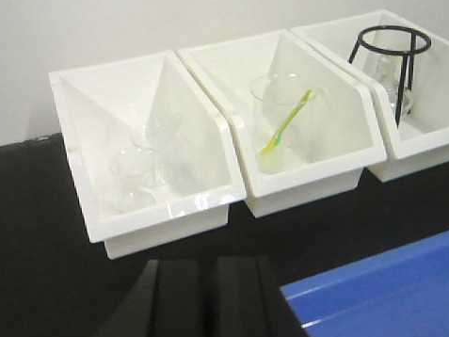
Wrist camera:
**Can I get the width of the white bin @ (152, 155) in cm? Reply in plain English.**
About 15.3 centimetres, judging by the image.

